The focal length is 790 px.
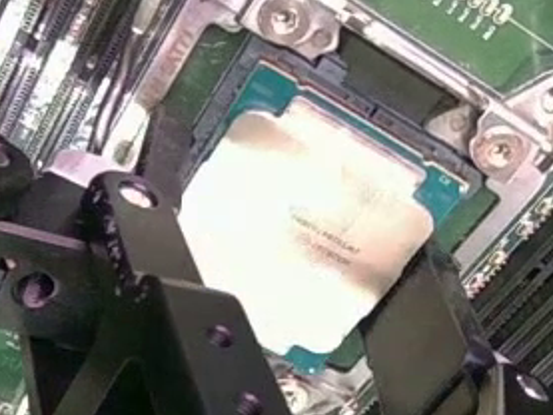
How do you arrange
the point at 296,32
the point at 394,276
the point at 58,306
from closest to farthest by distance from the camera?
1. the point at 58,306
2. the point at 296,32
3. the point at 394,276

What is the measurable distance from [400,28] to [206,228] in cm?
5.0

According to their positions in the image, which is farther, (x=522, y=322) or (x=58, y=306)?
(x=522, y=322)

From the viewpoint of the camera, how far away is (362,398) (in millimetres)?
180

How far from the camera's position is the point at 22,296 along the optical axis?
0.335 feet

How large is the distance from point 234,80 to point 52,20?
33 millimetres

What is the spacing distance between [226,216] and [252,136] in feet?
0.054

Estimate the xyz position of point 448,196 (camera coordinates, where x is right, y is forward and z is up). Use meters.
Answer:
(0.032, 0.149, 0.002)

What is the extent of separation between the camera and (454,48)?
0.143 m

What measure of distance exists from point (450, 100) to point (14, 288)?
0.084 metres

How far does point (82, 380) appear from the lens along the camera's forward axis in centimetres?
10.0

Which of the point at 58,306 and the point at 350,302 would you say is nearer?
the point at 58,306

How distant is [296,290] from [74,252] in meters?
0.062

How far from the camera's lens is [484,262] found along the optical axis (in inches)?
6.47

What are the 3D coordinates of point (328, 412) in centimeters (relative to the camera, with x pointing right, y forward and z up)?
(1.2, 18.1, -4.7)

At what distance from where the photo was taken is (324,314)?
0.159 metres

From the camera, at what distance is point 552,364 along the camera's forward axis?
0.177 meters

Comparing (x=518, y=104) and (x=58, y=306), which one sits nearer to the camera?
(x=58, y=306)

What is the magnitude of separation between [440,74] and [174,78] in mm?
46

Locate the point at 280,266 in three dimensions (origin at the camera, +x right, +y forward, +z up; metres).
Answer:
(0.001, 0.154, -0.012)

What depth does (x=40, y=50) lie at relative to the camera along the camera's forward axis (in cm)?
13.9

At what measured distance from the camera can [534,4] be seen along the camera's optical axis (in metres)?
0.140

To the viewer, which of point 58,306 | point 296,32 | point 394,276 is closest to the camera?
point 58,306
